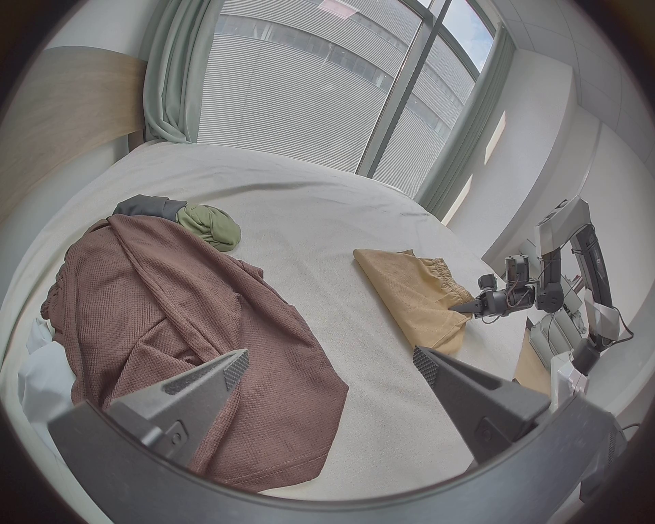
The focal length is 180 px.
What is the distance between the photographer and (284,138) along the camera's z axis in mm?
1045

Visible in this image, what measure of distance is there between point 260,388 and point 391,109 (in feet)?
5.607

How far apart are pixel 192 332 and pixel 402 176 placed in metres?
1.855

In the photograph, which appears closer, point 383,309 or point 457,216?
point 383,309

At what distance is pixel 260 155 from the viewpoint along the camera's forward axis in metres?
0.864

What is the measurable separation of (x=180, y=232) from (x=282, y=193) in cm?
36.4

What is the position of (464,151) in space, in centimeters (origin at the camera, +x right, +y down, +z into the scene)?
(140.6, -112.5, 133.0)

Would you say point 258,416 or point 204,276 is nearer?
point 258,416

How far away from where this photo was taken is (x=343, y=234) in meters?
0.465

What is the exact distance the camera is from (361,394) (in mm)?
187

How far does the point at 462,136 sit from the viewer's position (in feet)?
4.051

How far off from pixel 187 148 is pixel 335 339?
1.057m

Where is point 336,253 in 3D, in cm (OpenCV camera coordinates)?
(2.0, -1.9, 39.0)

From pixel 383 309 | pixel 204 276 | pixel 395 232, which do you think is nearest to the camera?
pixel 204 276

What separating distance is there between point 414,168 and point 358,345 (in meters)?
1.820

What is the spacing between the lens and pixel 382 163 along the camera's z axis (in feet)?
4.506

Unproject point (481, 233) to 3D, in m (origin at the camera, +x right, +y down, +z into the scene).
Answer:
(1.634, -0.304, 1.492)

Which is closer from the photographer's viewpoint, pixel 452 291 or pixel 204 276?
pixel 204 276

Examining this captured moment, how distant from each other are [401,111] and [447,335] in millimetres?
1562

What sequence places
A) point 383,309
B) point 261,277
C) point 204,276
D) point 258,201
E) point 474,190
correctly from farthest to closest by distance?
1. point 474,190
2. point 258,201
3. point 383,309
4. point 261,277
5. point 204,276

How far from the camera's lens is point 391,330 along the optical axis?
28.4 cm

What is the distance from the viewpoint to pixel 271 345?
198 millimetres

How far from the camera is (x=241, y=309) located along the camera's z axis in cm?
20.8
